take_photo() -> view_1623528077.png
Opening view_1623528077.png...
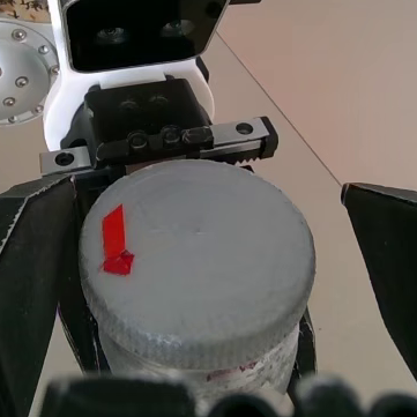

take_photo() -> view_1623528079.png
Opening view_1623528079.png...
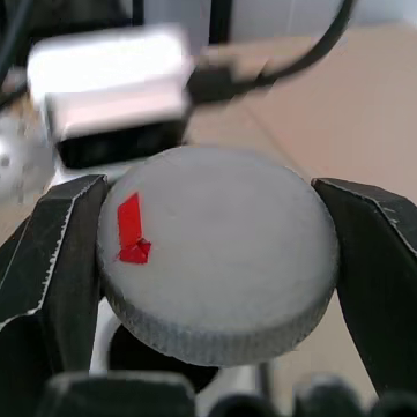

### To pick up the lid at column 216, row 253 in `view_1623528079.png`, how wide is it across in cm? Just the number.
4.5

